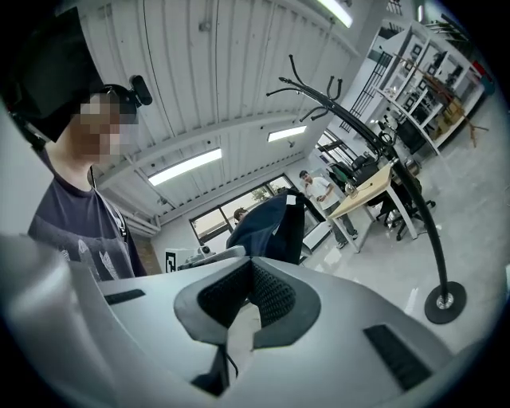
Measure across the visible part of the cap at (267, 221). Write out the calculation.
Actual span ~ 12.0 cm
Edge pixels: (243, 216), (304, 230)
Span in the image = sqrt((304 - 243)**2 + (230 - 216)**2) = 63 px
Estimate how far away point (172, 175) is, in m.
1.72
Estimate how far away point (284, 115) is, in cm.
224.6
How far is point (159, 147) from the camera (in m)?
1.46
